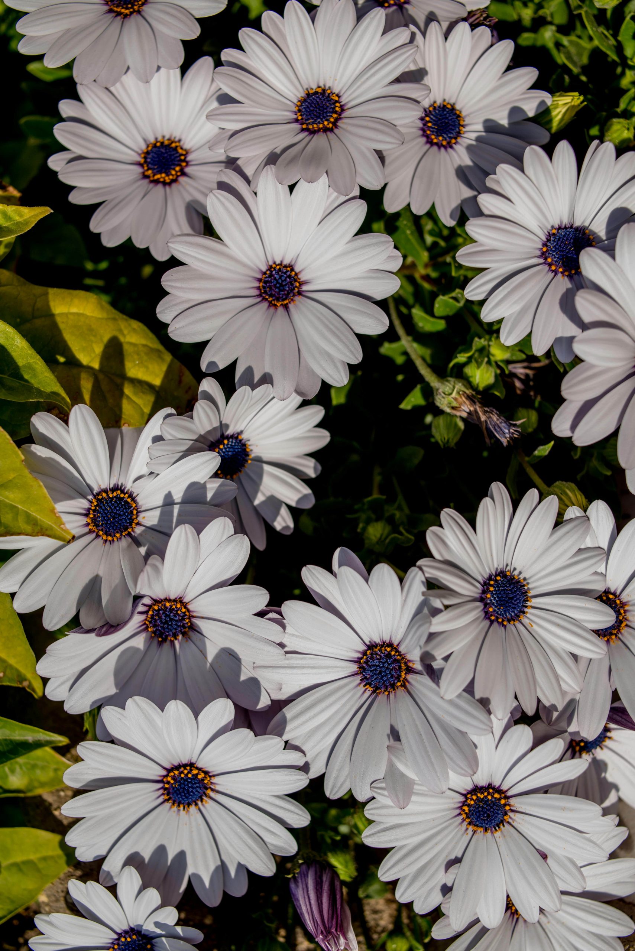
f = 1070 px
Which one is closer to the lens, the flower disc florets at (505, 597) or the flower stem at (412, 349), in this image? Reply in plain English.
Between the flower disc florets at (505, 597) and the flower stem at (412, 349), the one more in the foreground is the flower disc florets.

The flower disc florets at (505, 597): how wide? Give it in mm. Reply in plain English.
For the flower disc florets at (505, 597), the width is 14 mm.

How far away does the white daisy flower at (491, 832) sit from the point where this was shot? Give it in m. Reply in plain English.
The white daisy flower at (491, 832) is at a depth of 0.271 m.

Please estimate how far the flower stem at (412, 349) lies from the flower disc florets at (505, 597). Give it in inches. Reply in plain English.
The vector from the flower stem at (412, 349) to the flower disc florets at (505, 597) has a length of 3.4 in.

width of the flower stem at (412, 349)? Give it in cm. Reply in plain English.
The breadth of the flower stem at (412, 349) is about 0.3 cm.

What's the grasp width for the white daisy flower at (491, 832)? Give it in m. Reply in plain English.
Measured across, the white daisy flower at (491, 832) comes to 0.057 m.

